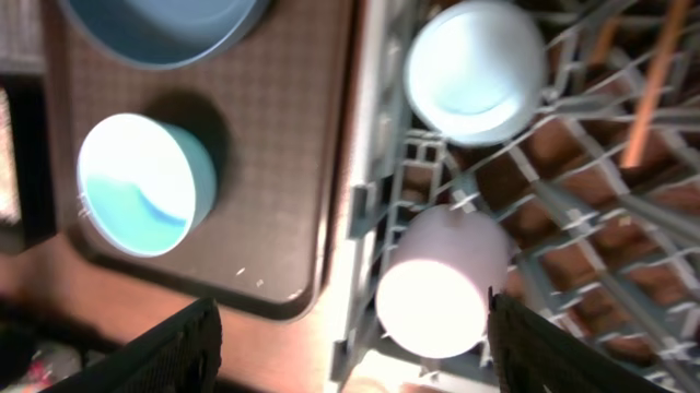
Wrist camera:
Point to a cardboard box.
I'd need a view that shows the cardboard box, and this one doesn't.
Is there a white cup in view? (Y/N)
Y
